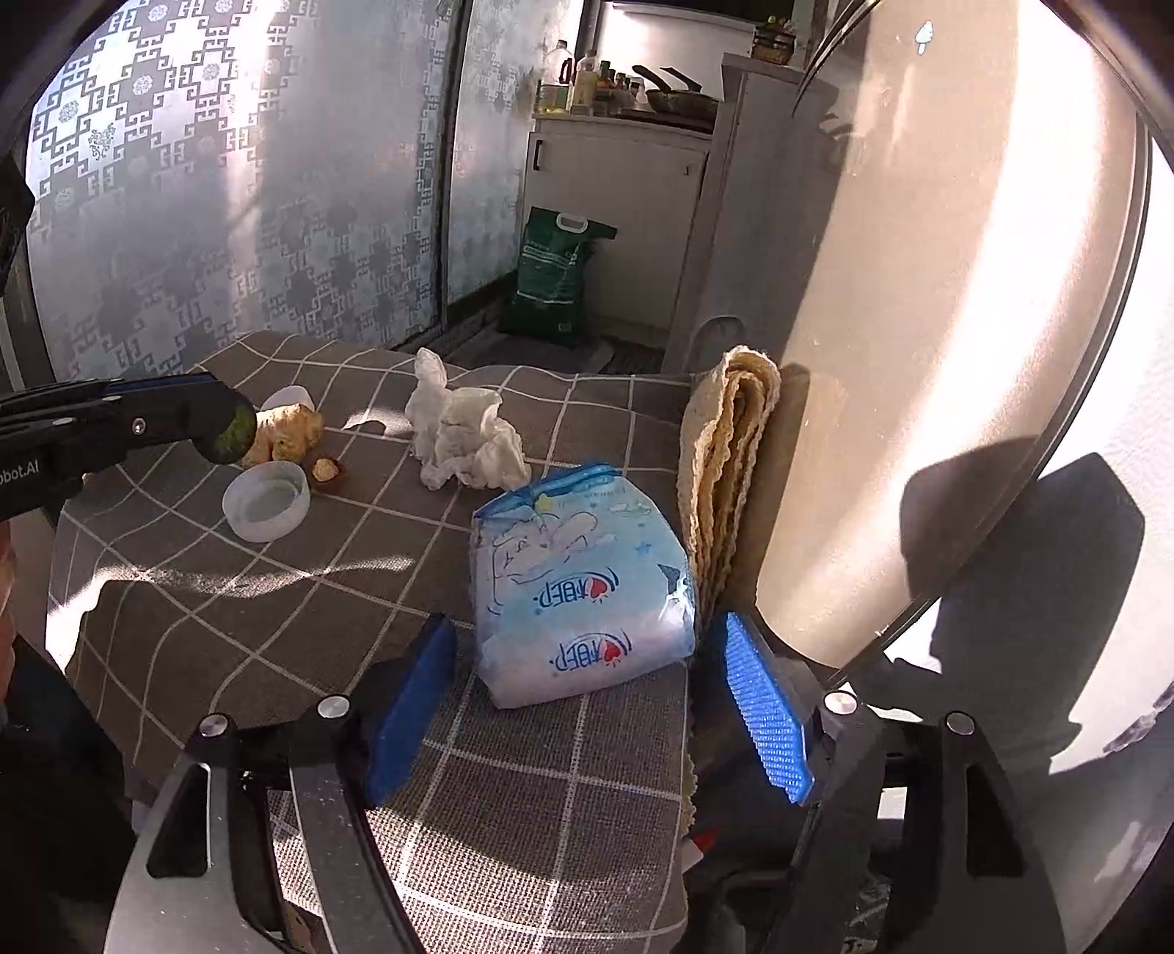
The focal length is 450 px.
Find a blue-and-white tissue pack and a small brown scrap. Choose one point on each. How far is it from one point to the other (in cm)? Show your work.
Blue-and-white tissue pack: at (580, 580), depth ≈ 10.8 cm
Small brown scrap: at (327, 470), depth ≈ 16.8 cm
Difference in the image plane ≈ 11.2 cm
Depth difference = 16.8 − 10.8 = 6.0 cm
Total distance = √(difference in the image plane² + depth difference²) = √(11.2² + 6.0²) = 12.7 cm
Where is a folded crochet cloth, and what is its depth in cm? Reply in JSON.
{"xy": [723, 470], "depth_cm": 14.8}
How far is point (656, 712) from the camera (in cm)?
10.8
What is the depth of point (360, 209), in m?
0.632
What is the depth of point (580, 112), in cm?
99.8
